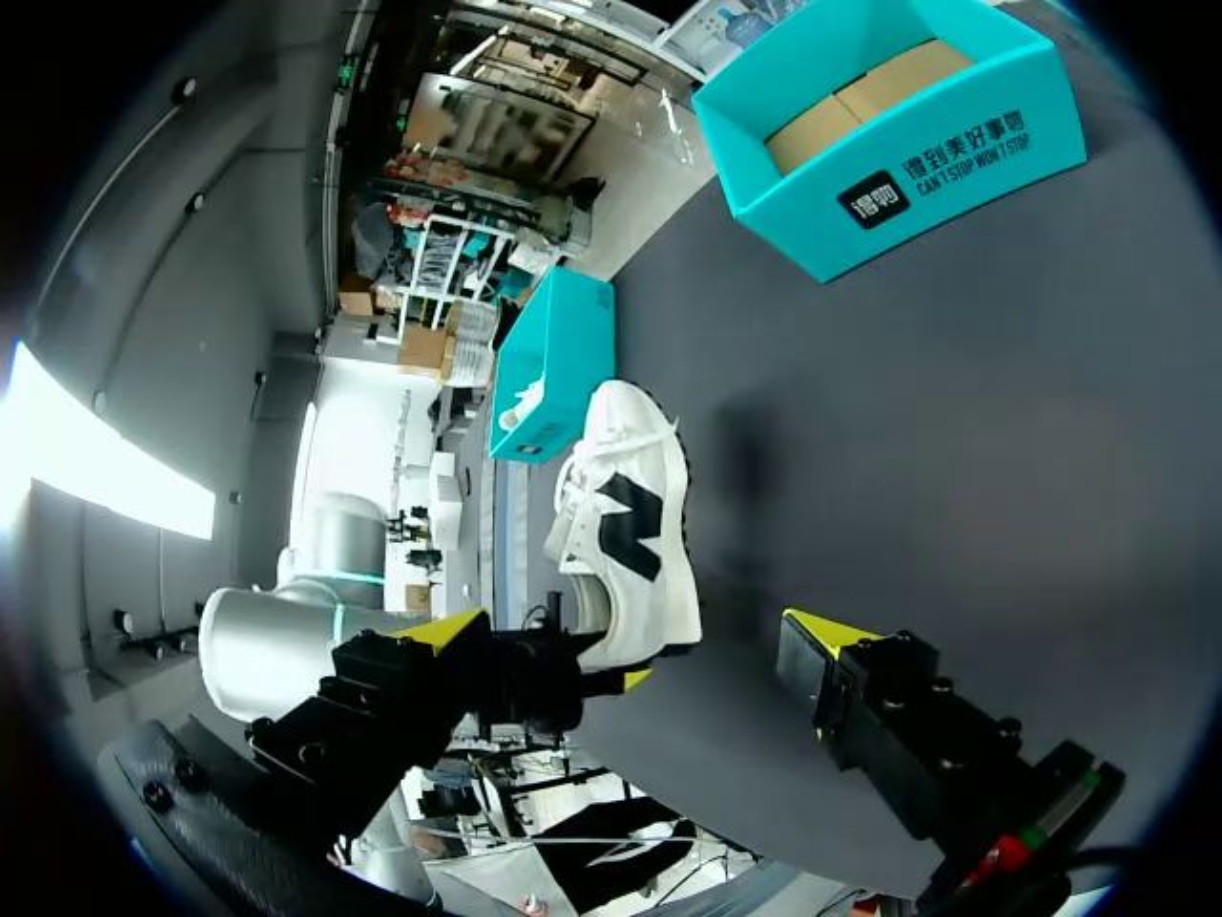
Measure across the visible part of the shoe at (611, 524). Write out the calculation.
Real span ≈ 12.2 cm
Edges: (552, 529), (682, 519)
Apparent span = sqrt((682 - 552)^2 + (529 - 519)^2) = 130 px
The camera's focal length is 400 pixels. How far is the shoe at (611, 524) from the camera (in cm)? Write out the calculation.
Depth = focal length * real span / apparent span = 400 * 12.2 / 130 = 37.5 cm
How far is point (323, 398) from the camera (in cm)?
379.5
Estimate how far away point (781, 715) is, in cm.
34.6
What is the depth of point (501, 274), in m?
3.615
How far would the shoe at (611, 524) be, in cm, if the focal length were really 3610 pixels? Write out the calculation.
Depth = focal length * real span / apparent span = 3610 * 12.2 / 130 = 338.8 cm
